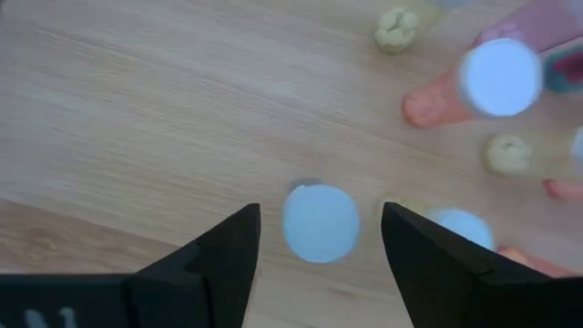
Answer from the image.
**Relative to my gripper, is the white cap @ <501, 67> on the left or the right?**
Right.

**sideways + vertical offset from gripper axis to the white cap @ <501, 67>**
59 millimeters right, then 52 millimeters up.

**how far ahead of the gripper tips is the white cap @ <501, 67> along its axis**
Approximately 7 millimeters.

